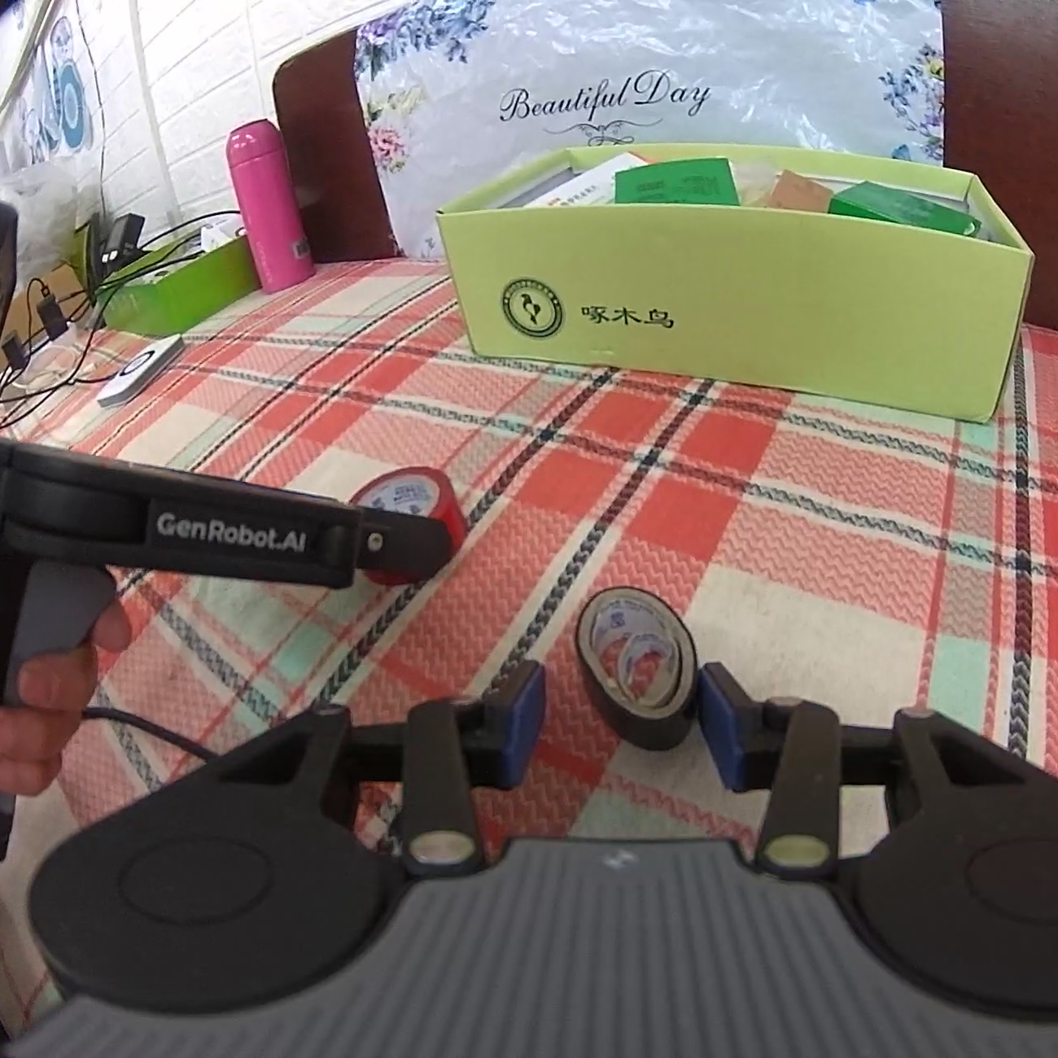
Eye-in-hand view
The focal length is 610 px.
**Check the length of the black tape roll. Use millimetres. Return JSON.**
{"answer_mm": 41}

**Which is closer: the black tape roll, the green tray? Return JSON.**
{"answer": "black tape roll"}

**What's the grasp width for the black tape roll? Use millimetres. Return JSON.**
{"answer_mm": 24}

**how far the pink bottle at (268, 212) from the green tray at (186, 286)
Use millimetres. Return JSON.**
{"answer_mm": 117}

**Depth to the pink bottle, please. Use millimetres. Return JSON.**
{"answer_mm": 494}

